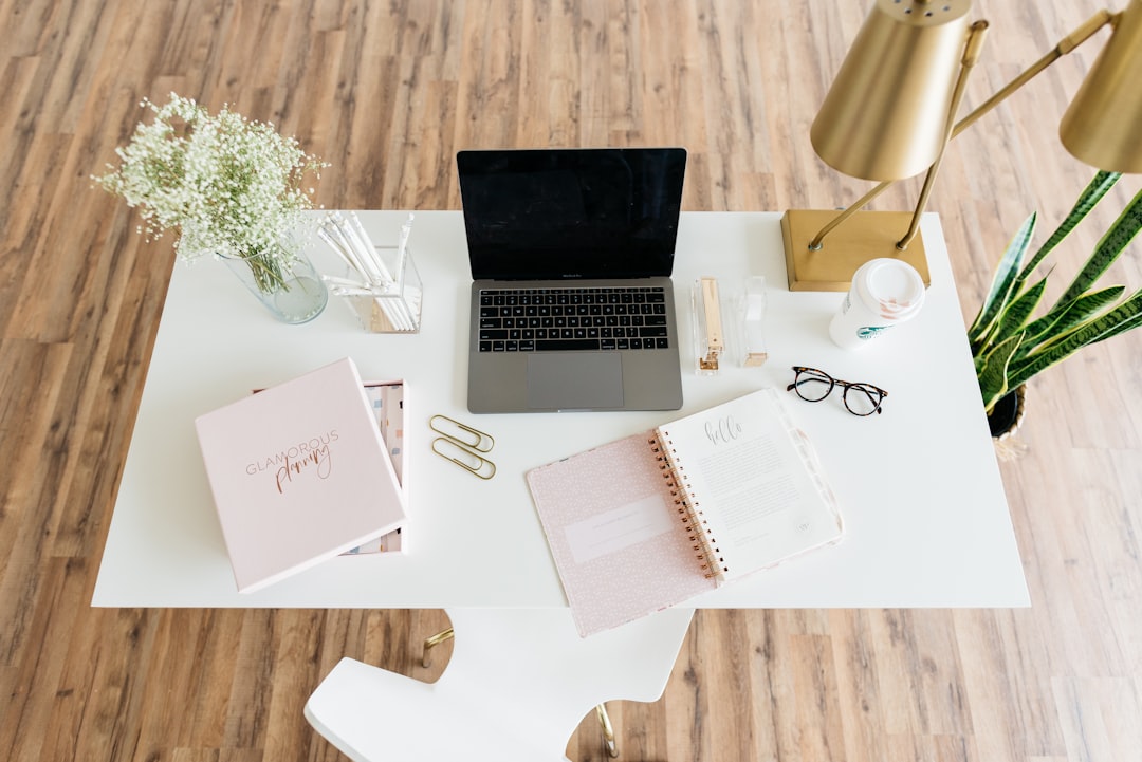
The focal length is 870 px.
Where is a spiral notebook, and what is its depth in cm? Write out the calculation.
Location: (682, 510)
Endpoints: (552, 554), (818, 464)
Span in the image = sqrt((818 - 552)^2 + (554 - 464)^2) = 281 px
True span ≈ 37.5 cm
Depth = focal length * true span / span in the image = 870 * 37.5 / 281 = 116.1 cm
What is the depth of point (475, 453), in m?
1.194
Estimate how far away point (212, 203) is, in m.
1.053
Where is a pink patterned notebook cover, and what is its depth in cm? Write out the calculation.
Location: (614, 534)
Endpoints: (585, 451), (646, 614)
Span in the image = sqrt((646 - 585)^2 + (614 - 451)^2) = 174 px
True span ≈ 23.0 cm
Depth = focal length * true span / span in the image = 870 * 23.0 / 174 = 115.0 cm
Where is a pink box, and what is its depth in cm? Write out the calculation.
Location: (298, 475)
Endpoints: (247, 591), (348, 358)
Span in the image = sqrt((348 - 247)^2 + (591 - 358)^2) = 254 px
True span ≈ 32.7 cm
Depth = focal length * true span / span in the image = 870 * 32.7 / 254 = 112.0 cm
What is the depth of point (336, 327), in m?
1.277
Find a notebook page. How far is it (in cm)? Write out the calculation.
Location: (752, 483)
Endpoints: (708, 410), (795, 554)
Span in the image = sqrt((795 - 708)^2 + (554 - 410)^2) = 168 px
True span ≈ 22.5 cm
Depth = focal length * true span / span in the image = 870 * 22.5 / 168 = 116.5 cm
